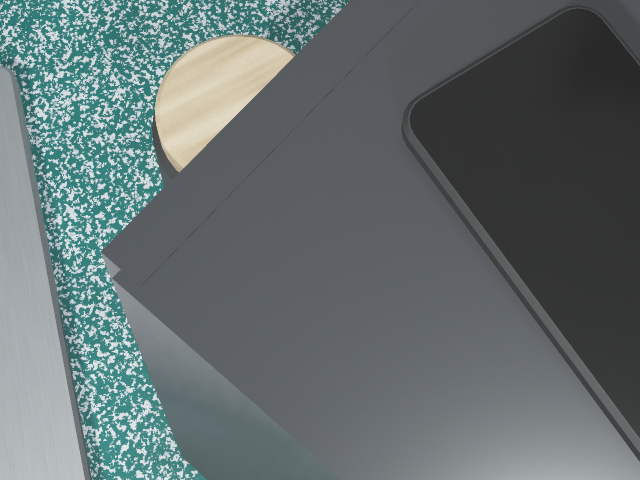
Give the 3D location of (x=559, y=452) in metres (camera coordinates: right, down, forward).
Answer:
(0.066, 0.058, 0.415)

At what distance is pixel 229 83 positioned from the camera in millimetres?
616

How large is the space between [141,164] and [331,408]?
322 millimetres

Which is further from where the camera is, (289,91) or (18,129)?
(18,129)

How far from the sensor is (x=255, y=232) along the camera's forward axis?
0.436 m

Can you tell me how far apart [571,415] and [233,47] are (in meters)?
0.262

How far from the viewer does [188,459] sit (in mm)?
657

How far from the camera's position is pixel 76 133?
0.722 m

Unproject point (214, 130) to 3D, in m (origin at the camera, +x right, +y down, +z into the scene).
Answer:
(-0.043, -0.044, 0.609)

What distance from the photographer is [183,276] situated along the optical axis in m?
0.432

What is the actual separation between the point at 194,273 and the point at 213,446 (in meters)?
0.144

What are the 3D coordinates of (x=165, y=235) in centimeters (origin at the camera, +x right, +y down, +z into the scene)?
(-4.5, -0.1, 43.5)

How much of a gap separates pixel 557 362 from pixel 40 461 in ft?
1.003

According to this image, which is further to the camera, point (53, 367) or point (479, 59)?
point (53, 367)

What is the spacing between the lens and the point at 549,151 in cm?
43.6

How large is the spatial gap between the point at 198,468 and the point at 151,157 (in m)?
0.154

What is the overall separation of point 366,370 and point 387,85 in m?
0.088

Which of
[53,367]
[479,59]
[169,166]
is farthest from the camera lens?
[53,367]

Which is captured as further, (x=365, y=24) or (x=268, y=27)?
(x=268, y=27)

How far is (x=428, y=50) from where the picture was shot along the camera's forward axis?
17.97 inches

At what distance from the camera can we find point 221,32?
0.741 meters

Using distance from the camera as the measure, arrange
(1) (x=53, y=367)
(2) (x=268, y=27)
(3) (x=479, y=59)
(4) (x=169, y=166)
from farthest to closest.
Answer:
(2) (x=268, y=27), (1) (x=53, y=367), (4) (x=169, y=166), (3) (x=479, y=59)

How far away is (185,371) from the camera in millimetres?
466
